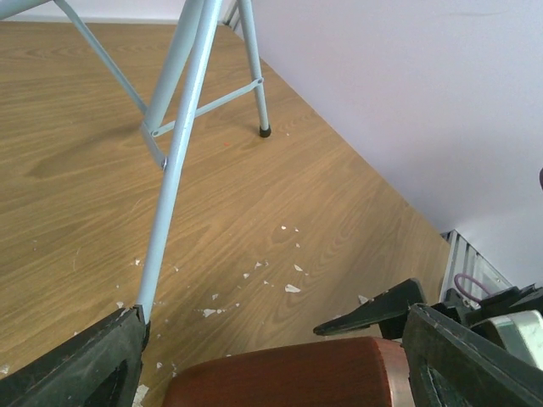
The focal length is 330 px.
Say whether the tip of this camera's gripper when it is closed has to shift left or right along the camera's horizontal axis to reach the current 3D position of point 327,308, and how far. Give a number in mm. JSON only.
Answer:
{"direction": "right", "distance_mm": 72}

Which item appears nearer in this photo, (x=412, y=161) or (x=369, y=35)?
(x=369, y=35)

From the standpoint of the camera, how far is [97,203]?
340mm

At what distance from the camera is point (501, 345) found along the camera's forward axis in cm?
17.1

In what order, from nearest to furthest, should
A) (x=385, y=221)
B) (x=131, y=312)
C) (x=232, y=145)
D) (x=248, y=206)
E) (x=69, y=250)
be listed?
(x=131, y=312) → (x=69, y=250) → (x=248, y=206) → (x=232, y=145) → (x=385, y=221)

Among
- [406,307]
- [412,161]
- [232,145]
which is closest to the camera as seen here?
[406,307]

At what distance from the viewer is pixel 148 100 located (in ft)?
1.545

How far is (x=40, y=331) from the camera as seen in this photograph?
0.253 metres

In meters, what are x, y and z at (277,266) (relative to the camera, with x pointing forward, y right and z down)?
(0.417, 0.009, 0.075)

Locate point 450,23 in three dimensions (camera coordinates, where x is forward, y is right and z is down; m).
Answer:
(0.592, 0.325, -0.330)

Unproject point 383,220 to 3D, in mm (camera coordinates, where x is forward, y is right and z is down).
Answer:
(618, 211, 24)

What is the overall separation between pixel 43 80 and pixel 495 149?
74.6 centimetres

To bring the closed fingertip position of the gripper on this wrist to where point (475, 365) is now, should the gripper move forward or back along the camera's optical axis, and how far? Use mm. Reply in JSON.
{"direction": "back", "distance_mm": 33}

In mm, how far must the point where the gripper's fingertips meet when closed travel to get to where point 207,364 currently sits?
183

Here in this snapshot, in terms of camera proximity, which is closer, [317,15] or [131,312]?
[131,312]

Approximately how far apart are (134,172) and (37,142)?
0.324 ft

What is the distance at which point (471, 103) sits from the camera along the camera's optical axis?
0.622 metres

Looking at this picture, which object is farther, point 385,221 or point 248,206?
point 385,221

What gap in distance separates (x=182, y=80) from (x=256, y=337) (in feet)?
1.342

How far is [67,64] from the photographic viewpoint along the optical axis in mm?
430

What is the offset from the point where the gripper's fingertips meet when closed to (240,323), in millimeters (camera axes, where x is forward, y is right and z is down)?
(250, -32, 87)

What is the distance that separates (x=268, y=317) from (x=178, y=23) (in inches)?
11.93

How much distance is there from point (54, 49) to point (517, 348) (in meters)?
0.561

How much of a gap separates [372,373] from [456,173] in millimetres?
650

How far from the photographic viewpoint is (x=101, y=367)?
0.073 m

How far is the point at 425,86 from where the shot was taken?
0.649m

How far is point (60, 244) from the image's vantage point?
0.297m
